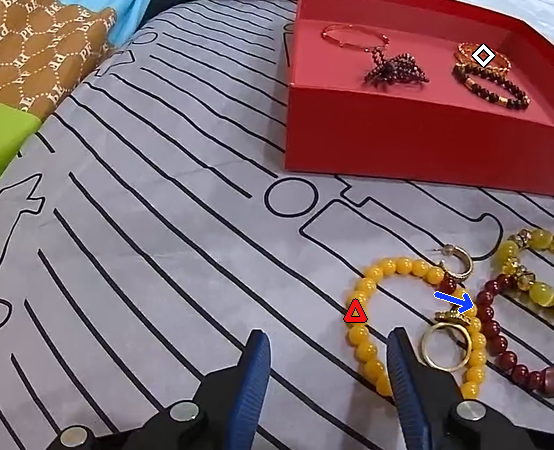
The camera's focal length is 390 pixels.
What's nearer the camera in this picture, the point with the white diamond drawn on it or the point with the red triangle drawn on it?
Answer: point with the red triangle drawn on it
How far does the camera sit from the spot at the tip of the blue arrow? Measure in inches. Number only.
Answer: 5.6
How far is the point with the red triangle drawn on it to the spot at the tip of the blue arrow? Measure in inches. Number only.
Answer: 2.0
